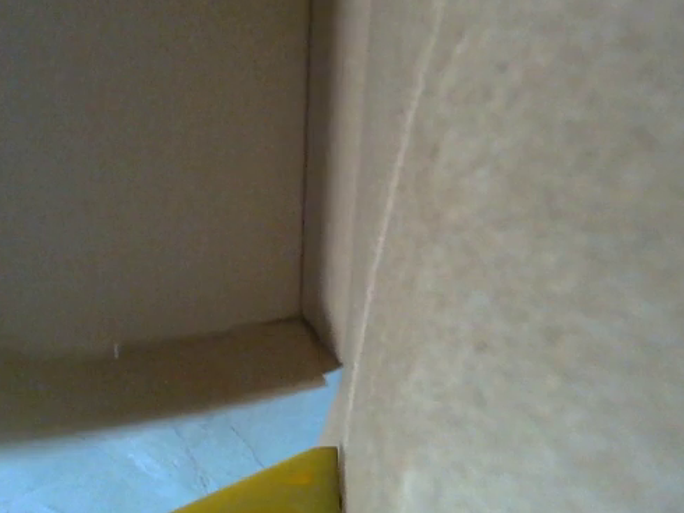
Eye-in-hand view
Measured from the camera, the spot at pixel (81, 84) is 18.4 cm away.
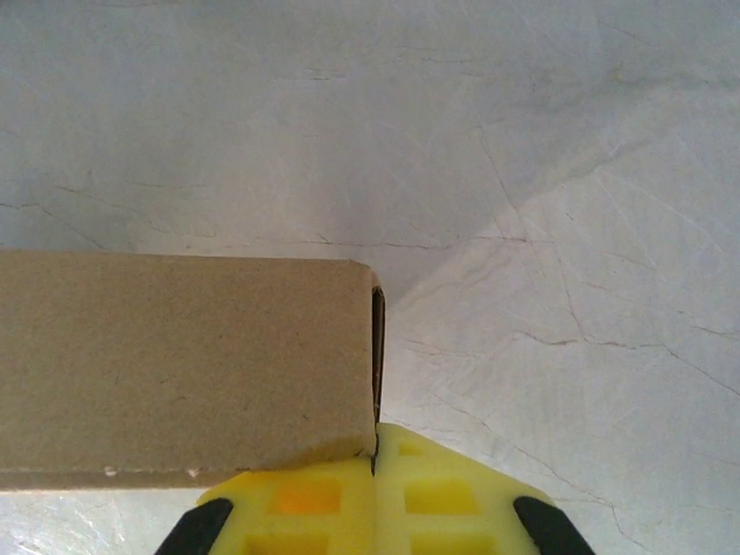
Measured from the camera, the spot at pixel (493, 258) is 22.2 cm away.
